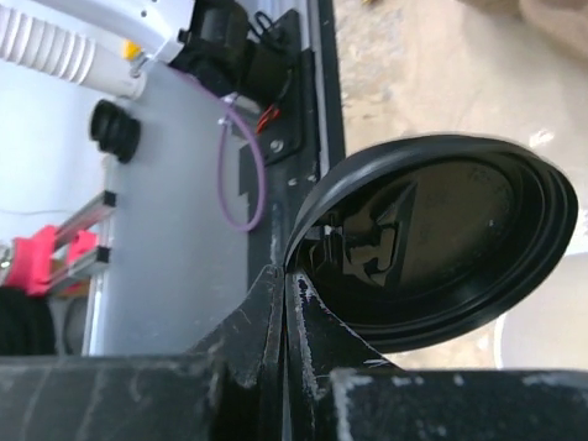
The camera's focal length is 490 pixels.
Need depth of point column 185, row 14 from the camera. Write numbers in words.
four hundred sixty-two millimetres

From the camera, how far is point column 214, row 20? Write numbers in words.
four hundred seventy-nine millimetres

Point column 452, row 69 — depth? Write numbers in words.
four hundred twelve millimetres

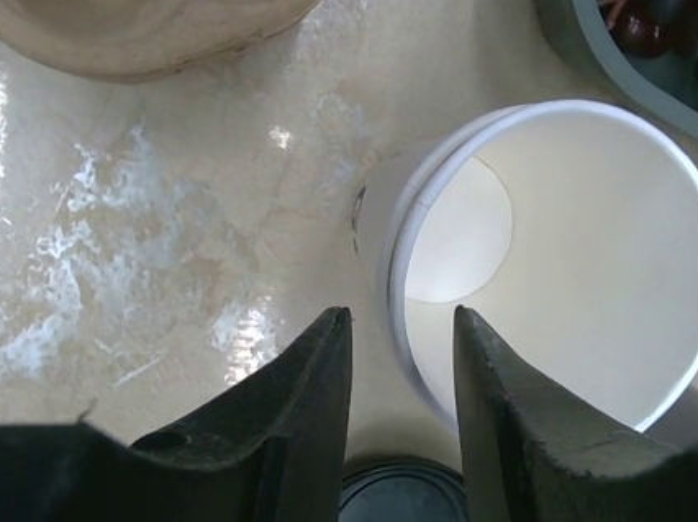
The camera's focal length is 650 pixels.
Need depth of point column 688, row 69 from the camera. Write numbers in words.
two hundred seventy millimetres

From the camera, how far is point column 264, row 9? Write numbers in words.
one hundred seventy-two millimetres

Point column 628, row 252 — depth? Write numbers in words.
one hundred seventy-nine millimetres

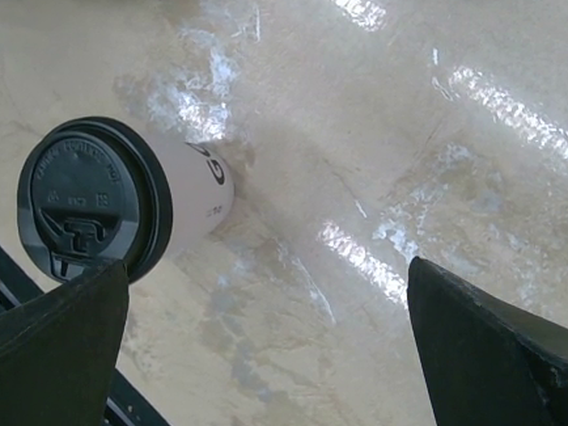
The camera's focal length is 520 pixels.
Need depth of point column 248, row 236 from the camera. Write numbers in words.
three hundred fifty-three millimetres

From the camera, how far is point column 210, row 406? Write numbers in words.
three hundred eighty-one millimetres

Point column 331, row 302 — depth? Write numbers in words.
three hundred thirty-seven millimetres

